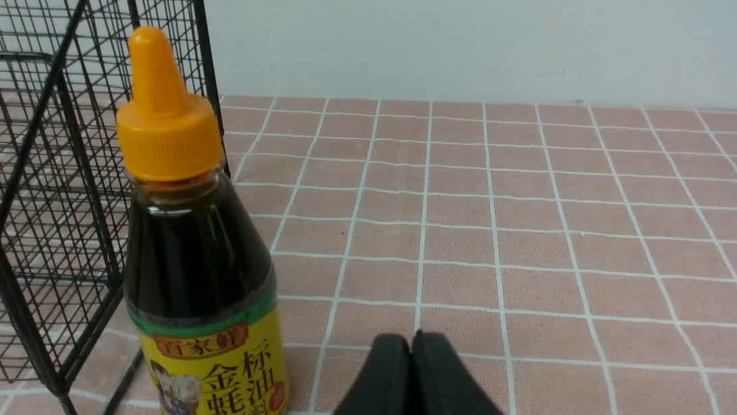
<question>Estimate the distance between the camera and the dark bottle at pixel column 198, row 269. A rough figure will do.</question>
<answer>The camera is 0.22 m from the dark bottle at pixel column 198, row 269.</answer>
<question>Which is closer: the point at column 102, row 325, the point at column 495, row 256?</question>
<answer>It's the point at column 102, row 325.</answer>
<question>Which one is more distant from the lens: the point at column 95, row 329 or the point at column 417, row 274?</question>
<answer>Probably the point at column 417, row 274.</answer>
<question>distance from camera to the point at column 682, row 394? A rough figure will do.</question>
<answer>Roughly 0.30 m.</answer>
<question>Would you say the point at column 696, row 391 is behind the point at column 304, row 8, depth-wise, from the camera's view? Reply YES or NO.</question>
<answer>NO</answer>
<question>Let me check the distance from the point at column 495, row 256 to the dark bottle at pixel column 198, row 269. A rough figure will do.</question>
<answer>Somewhere around 0.22 m.</answer>
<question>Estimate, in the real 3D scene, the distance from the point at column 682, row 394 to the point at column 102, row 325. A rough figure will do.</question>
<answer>approx 0.29 m</answer>
